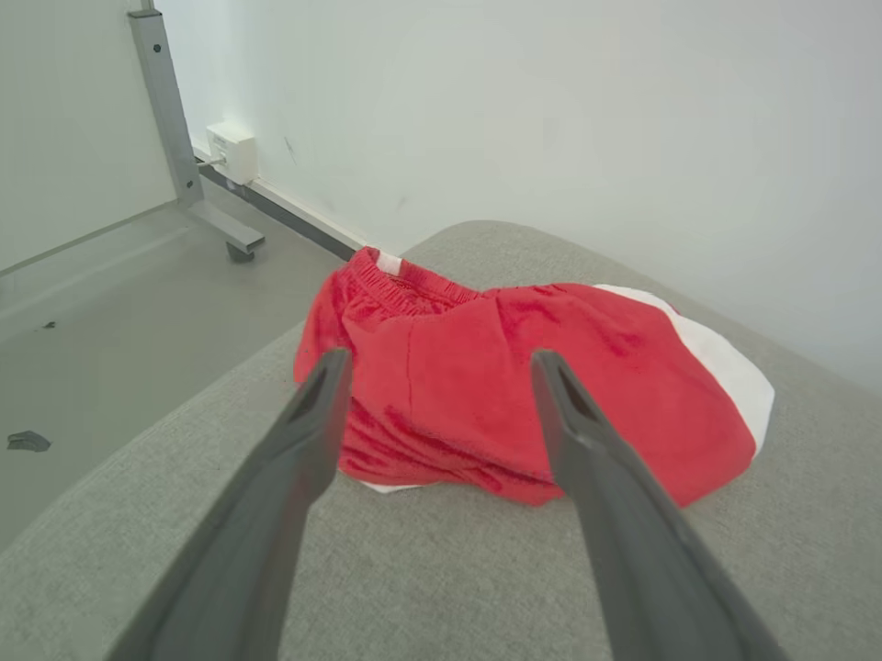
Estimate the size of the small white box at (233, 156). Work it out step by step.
True size ≈ 11.8 cm
Edges: (228, 122), (238, 184)
Size in pixels = √((238 - 228)² + (184 - 122)²) = 63 px
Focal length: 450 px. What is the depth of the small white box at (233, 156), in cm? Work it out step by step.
Distance = focal length × true size / size in pixels = 450 × 11.8 / 63 = 84.3 cm
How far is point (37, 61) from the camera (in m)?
0.574
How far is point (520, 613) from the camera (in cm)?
18.4
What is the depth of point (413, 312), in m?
0.285
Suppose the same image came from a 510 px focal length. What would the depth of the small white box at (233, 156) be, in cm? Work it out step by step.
Distance = focal length × true size / size in pixels = 510 × 11.8 / 63 = 95.5 cm
